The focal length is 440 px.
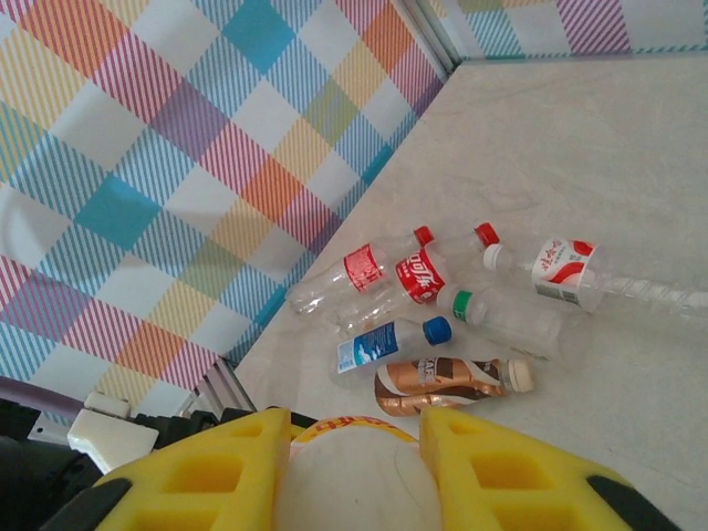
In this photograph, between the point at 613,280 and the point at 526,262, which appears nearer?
the point at 613,280

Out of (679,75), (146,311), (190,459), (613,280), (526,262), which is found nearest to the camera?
(190,459)

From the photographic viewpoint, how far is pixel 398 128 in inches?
34.18

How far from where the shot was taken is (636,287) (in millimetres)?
384

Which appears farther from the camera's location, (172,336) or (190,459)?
(172,336)

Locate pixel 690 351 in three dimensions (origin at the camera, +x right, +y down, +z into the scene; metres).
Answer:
(0.296, 0.073, 0.372)

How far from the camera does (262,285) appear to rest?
0.823 meters

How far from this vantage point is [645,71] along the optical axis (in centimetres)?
54.7

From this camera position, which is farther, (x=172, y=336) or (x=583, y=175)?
(x=172, y=336)

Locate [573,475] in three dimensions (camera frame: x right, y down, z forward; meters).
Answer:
(0.033, 0.030, 0.063)

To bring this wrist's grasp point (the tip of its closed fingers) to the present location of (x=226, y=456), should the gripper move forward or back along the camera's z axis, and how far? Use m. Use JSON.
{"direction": "back", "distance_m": 0.022}

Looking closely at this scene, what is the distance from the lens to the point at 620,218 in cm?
47.0

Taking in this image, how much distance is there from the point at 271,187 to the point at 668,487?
0.654 metres

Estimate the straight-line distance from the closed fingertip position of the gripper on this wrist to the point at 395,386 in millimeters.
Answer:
392

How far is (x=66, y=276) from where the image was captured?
637mm

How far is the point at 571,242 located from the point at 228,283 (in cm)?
56.5

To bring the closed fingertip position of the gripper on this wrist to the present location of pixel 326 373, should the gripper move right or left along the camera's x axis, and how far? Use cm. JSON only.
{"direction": "left", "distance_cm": 3.3}

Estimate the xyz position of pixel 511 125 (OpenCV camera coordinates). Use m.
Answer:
(0.243, -0.212, 0.647)

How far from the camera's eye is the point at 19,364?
2.113 feet

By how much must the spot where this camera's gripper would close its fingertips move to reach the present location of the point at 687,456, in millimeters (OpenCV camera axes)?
(266, 114, 248)

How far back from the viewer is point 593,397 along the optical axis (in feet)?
1.316

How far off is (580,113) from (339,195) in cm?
42.9

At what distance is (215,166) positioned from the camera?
699 mm

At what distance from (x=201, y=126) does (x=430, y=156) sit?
1.216ft

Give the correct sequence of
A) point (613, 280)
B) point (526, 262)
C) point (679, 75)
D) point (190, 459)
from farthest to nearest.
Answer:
point (679, 75) > point (526, 262) > point (613, 280) > point (190, 459)

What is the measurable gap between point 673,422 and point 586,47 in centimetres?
53.6

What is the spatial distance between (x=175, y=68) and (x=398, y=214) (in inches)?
15.58
